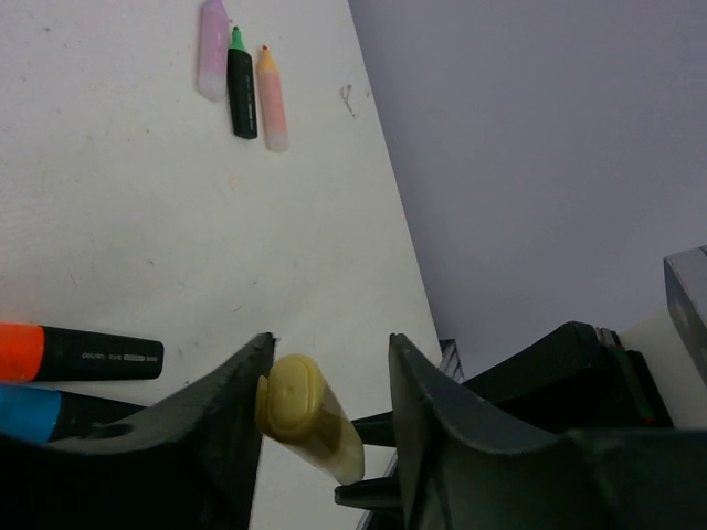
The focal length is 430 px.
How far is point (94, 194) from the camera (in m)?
0.259
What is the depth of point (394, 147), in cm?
70.7
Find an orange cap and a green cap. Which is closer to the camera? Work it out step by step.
Orange cap: pixel (20, 339), depth ≈ 20.3 cm
Green cap: pixel (236, 41), depth ≈ 37.6 cm
Compare the depths: 20.3 < 37.6
Closer to the camera: orange cap
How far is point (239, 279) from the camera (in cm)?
35.5
